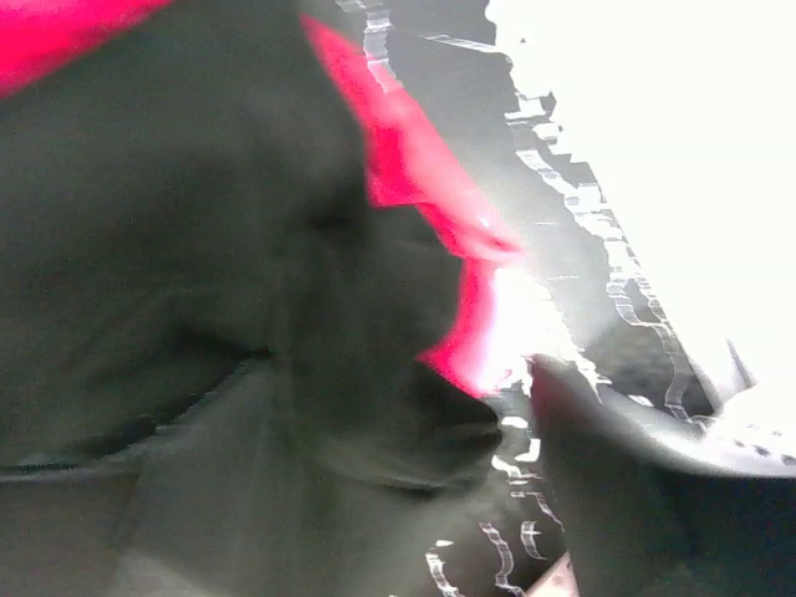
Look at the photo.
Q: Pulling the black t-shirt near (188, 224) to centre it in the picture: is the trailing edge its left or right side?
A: left
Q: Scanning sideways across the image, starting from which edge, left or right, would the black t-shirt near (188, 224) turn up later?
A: right
